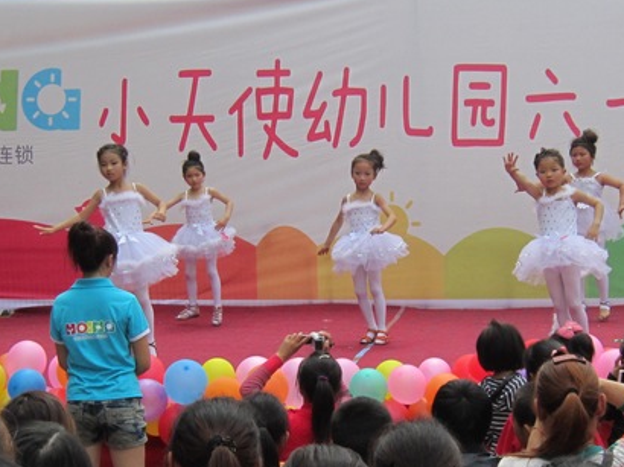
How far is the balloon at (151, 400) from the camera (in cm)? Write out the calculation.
Endpoints: (144, 378), (152, 422)
Physical span ≈ 19.0 cm
Span in pixels = √((152 − 144)² + (422 − 378)²) = 45 px
Focal length ≈ 930 px
Depth = focal length × physical span ÷ span in pixels = 930 × 19.0 ÷ 45 = 392.7 cm
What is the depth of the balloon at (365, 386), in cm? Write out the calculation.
Endpoints: (348, 387), (387, 387)
Physical span ≈ 16.5 cm
Span in pixels = 387 − 348 = 39 px
Depth = focal length × physical span ÷ span in pixels = 930 × 16.5 ÷ 39 = 393.5 cm
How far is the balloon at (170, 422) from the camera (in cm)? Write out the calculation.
Endpoints: (179, 404), (162, 441)
Physical span ≈ 17.7 cm
Span in pixels = √((179 − 162)² + (441 − 404)²) = 41 px
Depth = focal length × physical span ÷ span in pixels = 930 × 17.7 ÷ 41 = 401.5 cm
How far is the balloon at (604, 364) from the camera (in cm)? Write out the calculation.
Endpoints: (619, 349), (596, 372)
Physical span ≈ 14.1 cm
Span in pixels = √((619 − 596)² + (372 − 349)²) = 33 px
Depth = focal length × physical span ÷ span in pixels = 930 × 14.1 ÷ 33 = 397.4 cm
